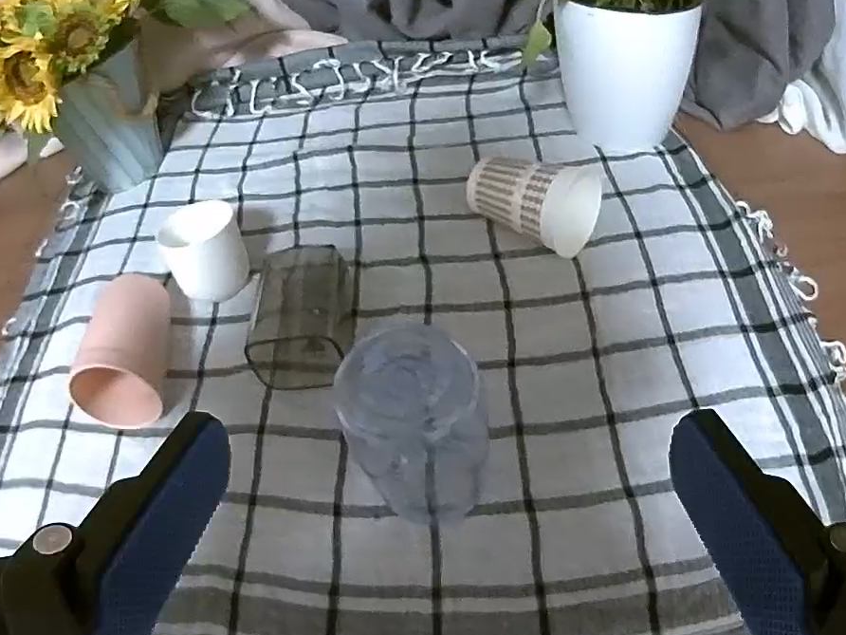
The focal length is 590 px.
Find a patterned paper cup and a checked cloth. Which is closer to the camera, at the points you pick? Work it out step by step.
Patterned paper cup: at (547, 203), depth ≈ 42.8 cm
Checked cloth: at (579, 563), depth ≈ 29.4 cm
Compare the depths: 29.4 < 42.8
Closer to the camera: checked cloth
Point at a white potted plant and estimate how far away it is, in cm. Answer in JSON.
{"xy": [632, 10], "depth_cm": 47.5}
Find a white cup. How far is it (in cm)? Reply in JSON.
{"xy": [200, 241], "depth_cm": 45.4}
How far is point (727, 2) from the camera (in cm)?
51.6
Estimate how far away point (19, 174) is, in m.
0.685
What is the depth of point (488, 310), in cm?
43.3
